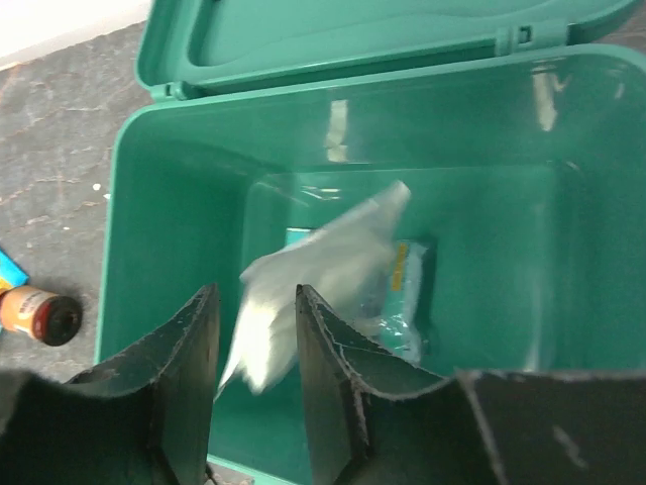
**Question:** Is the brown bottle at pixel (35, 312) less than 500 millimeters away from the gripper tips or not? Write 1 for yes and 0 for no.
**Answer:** 1

